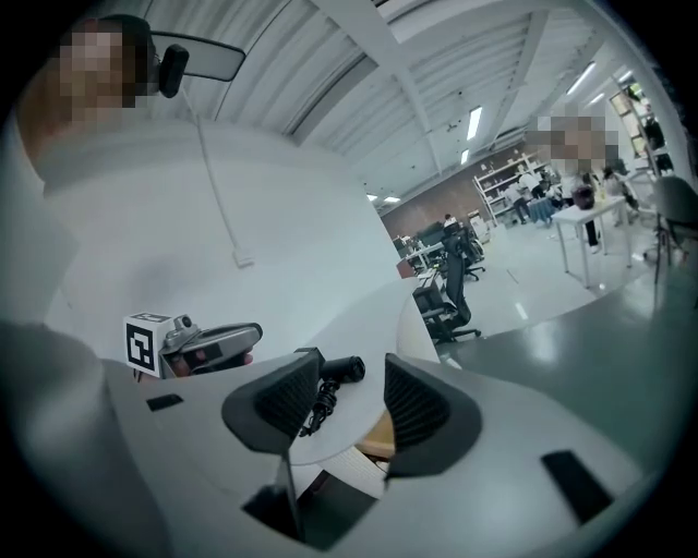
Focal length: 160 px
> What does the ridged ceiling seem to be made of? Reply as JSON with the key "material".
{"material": "metal"}
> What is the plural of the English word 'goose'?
Geese
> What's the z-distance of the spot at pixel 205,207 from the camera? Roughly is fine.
about 0.7 metres
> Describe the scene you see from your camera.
You are looking through a fisheye lens at a large indoor workspace with white walls, a ridged ceiling and strip lights. Your gripper's two dark jaws are over a white table with a black object and cable on it. In the background there are office chairs, tables, shelves and several people.
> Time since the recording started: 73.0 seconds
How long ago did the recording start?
73.0 seconds ago
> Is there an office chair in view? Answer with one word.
Yes
